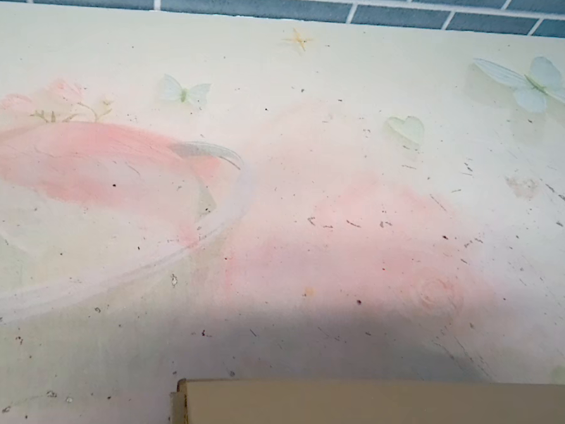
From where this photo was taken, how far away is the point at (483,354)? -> ~0.284 m
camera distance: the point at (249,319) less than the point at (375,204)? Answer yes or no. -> Yes
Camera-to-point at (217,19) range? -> ~0.440 m
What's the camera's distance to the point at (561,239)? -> ~0.372 m
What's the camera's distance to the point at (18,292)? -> ~0.219 m
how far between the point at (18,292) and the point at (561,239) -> ~0.394 m
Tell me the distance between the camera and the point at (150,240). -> ~0.264 m
